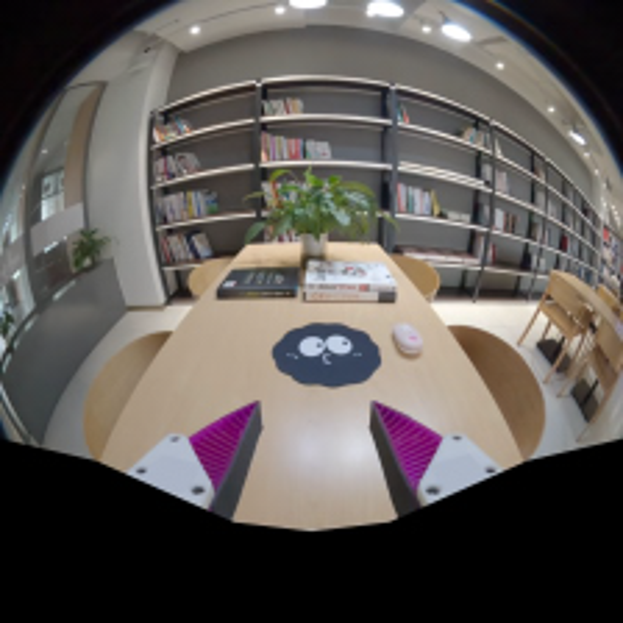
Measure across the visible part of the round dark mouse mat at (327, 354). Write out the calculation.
Real size ≈ 21.6 cm
Opposite edges: (273, 354), (379, 354)
Size in pixels = 379 − 273 = 106 px
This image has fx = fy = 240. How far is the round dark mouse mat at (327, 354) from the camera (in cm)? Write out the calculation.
Distance from the camera = focal length × real size ÷ size in pixels = 240 × 21.6 ÷ 106 = 48.9 cm
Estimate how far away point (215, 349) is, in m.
0.50
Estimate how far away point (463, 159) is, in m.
1.76
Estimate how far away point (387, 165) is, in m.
1.66
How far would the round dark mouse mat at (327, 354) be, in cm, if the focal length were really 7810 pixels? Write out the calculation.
Distance from the camera = focal length × real size ÷ size in pixels = 7810 × 21.6 ÷ 106 = 1591.5 cm
